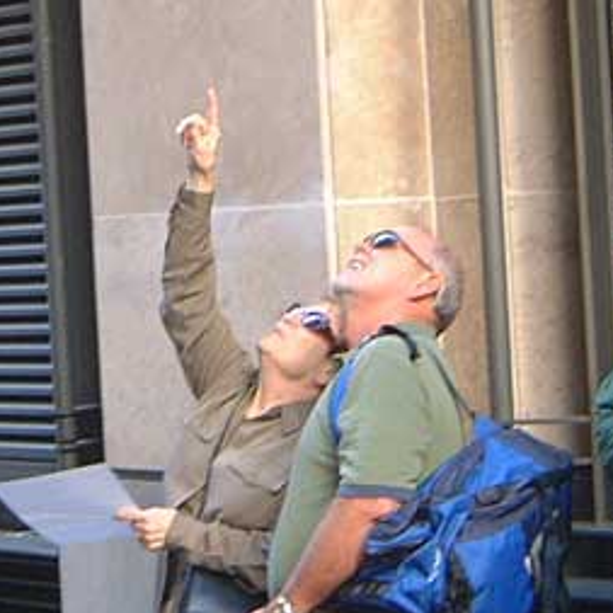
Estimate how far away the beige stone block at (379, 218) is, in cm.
761.7
